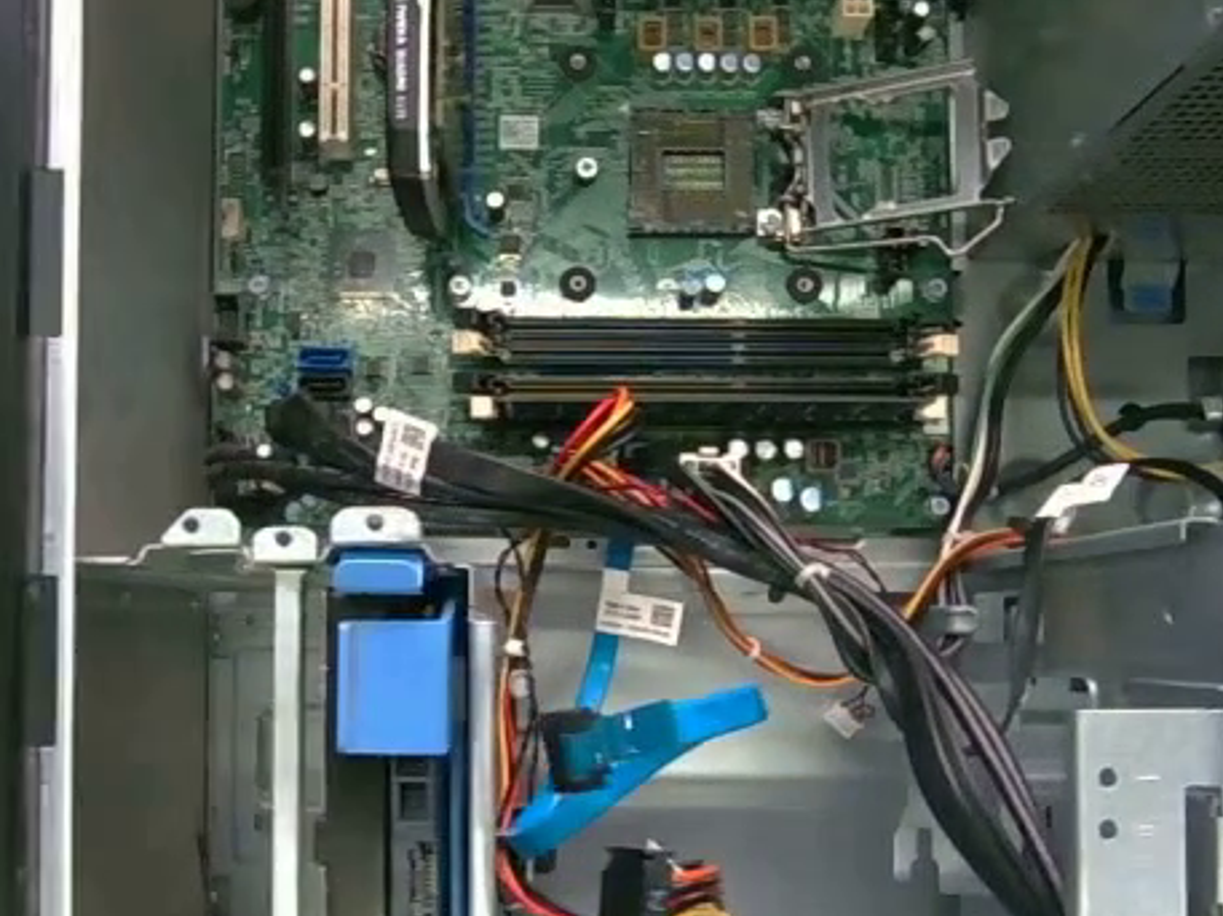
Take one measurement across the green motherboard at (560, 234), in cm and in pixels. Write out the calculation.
Real size ≈ 23.3 cm
Endpoints: (217, 228), (945, 242)
Apparent size = √((945 - 217)² + (242 - 228)²) = 728 px
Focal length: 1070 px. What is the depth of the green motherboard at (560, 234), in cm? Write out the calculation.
Depth = focal length · real size / apparent size = 1070 · 23.3 / 728 = 34.2 cm
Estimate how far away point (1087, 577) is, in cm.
26.0
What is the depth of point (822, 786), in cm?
36.2
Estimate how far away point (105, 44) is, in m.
0.24
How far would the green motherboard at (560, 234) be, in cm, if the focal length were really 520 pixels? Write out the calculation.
Depth = focal length · real size / apparent size = 520 · 23.3 / 728 = 16.6 cm
